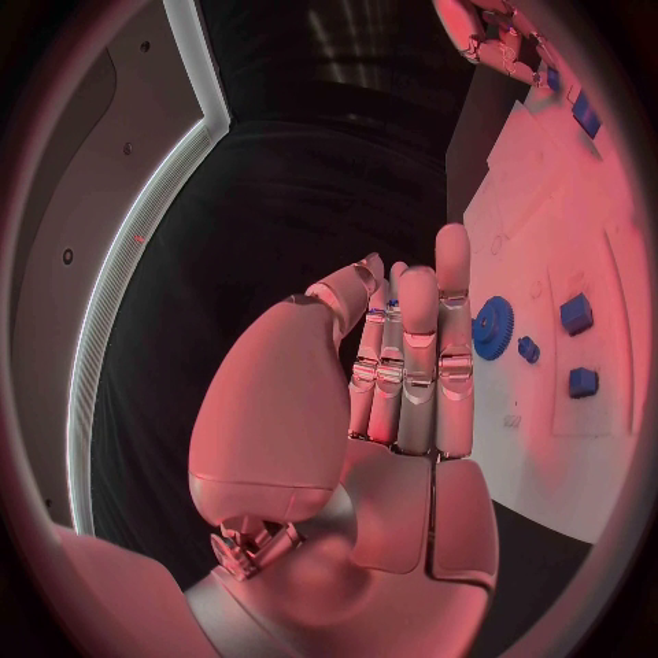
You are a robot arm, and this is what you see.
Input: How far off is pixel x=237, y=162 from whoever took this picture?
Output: 891 mm
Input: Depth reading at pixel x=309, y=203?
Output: 795 mm
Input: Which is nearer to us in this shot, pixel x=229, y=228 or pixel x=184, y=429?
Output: Pixel x=184, y=429
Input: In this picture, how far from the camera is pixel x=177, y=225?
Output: 799 mm
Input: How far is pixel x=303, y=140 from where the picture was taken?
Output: 908 mm
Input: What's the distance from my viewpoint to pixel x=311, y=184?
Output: 821 mm
